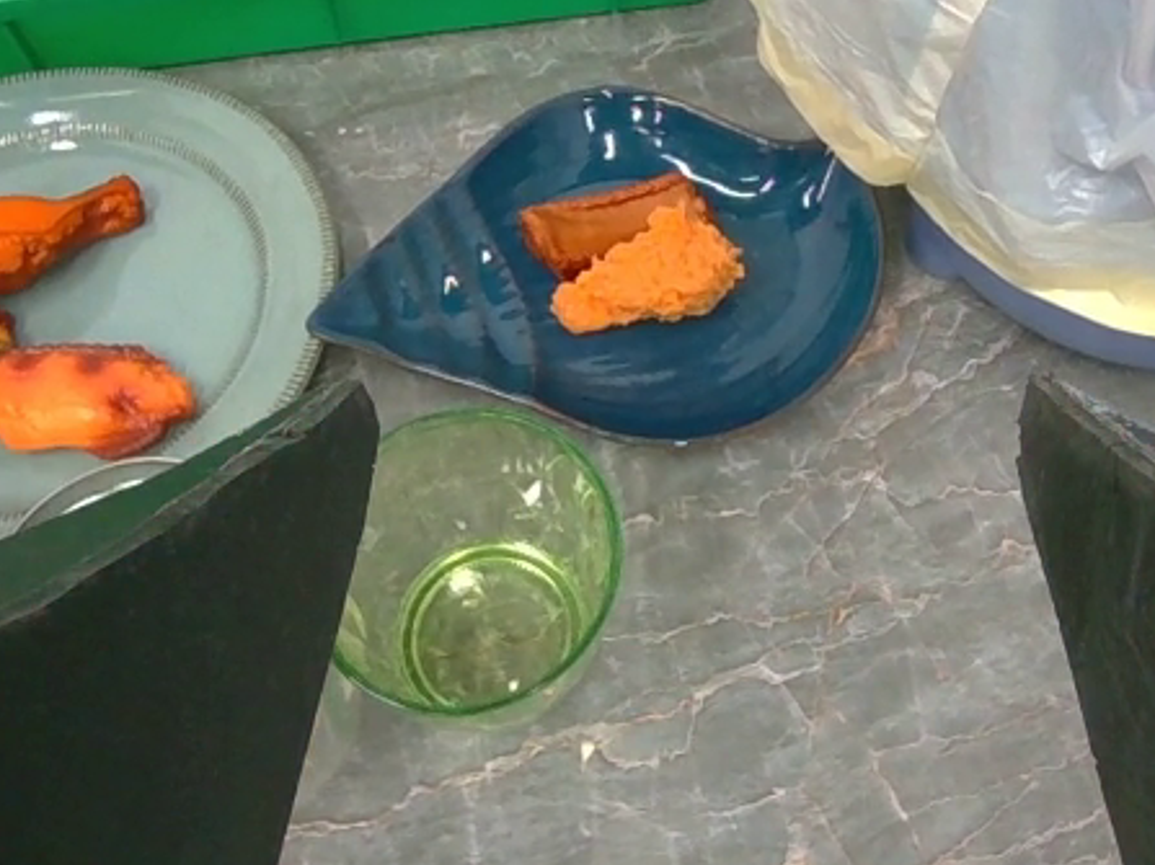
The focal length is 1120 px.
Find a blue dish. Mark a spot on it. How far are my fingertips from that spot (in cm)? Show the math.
Where the fingertips would meet: at (692, 405), depth ~ 14.9 cm
Blue dish: at (437, 305), depth ~ 41.8 cm
Ahead = object depth - fingertip depth = 41.8 - 14.9 = 26.9 cm
Right of the fingertips ~ -9.8 cm
Down from the fingertips ~ -0.6 cm
Distance = sqrt(ahead**2 + right**2 + down**2) = sqrt(26.9**2 + (-9.8)**2 + (-0.6)**2) = 28.6 cm
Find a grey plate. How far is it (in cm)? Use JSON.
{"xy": [202, 287], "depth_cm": 42.3}
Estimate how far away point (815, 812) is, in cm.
35.1
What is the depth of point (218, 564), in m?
0.103
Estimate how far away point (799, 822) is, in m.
0.349
